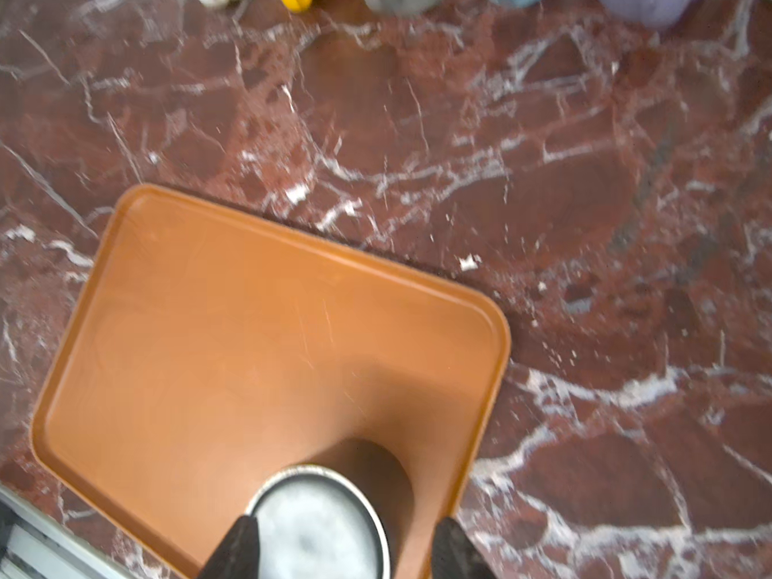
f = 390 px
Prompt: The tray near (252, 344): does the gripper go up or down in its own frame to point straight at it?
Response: Down.

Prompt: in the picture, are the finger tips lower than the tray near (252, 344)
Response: Yes.

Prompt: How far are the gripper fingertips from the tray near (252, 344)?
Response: Around 0.244m.

